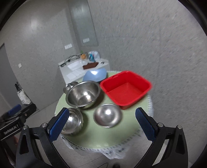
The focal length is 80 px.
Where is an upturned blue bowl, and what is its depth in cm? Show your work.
Pixel: (96, 75)
Opposite edges: (84, 75), (107, 75)
Size in pixels = 107 - 84 = 23 px
Actual size ≈ 17.7 cm
Distance = focal length · actual size / size in pixels = 80 · 17.7 / 23 = 61.6 cm
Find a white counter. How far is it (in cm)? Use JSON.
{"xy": [63, 72], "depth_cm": 113.7}
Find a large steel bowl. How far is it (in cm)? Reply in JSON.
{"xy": [83, 94], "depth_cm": 49.8}
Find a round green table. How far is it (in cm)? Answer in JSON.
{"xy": [103, 136], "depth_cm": 27.6}
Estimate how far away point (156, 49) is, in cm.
41.2
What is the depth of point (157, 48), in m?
0.404
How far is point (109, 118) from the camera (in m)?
0.332
